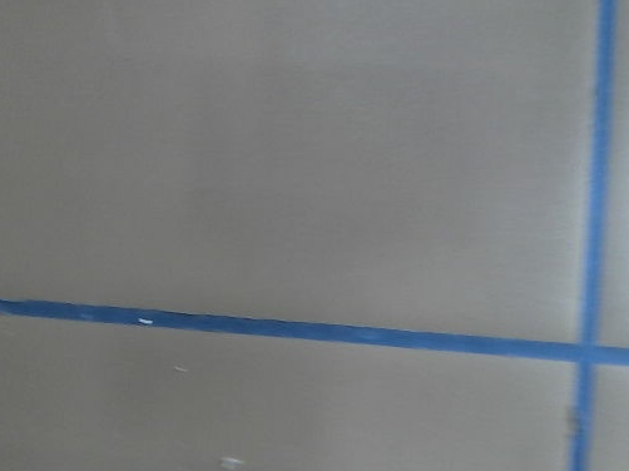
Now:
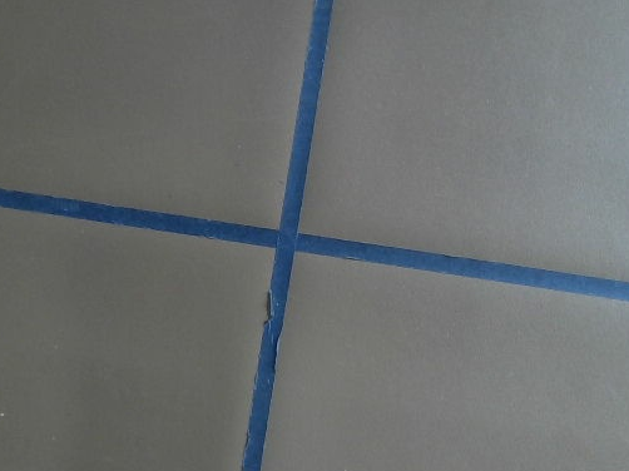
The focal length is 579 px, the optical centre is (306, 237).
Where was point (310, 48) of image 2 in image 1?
[587, 167]
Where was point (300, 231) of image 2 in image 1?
[598, 344]
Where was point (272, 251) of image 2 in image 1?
[573, 365]
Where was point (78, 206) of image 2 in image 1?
[379, 333]
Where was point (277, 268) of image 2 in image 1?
[580, 382]
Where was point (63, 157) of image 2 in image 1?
[361, 287]
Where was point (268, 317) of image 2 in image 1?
[576, 431]
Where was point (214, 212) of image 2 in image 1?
[512, 331]
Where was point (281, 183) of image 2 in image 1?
[574, 298]
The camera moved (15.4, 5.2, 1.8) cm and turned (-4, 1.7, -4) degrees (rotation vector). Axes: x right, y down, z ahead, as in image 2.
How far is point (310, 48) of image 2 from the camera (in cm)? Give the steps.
Match in image 1: (587, 167)
Lens distortion: small
Corrected for the turn = (587, 167) rotated by (4, -1.7, 4) degrees = (574, 146)
Parallax in x = 574 - 310 = 264 px
Pixels from centre = 574 - 306 = 268 px
Depth = (focal length × move right - pixels from centre × move ahead) / parallax = (579 × 15.4 - 268 × 1.8) / 264 = (8916.6 - 482.4) / 264 = 8434.2 / 264 = 31.9 cm
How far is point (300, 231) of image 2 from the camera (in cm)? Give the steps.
Match in image 1: (598, 344)
Lens distortion: small
Corrected for the turn = (598, 344) rotated by (4, -1.7, 4) degrees = (567, 320)
Parallax in x = 567 - 300 = 267 px
Pixels from centre = 567 - 306 = 261 px
Depth = (focal length × move right - pixels from centre × move ahead) / parallax = (579 × 15.4 - 261 × 1.8) / 267 = (8916.6 - 469.8) / 267 = 8446.8 / 267 = 31.6 cm
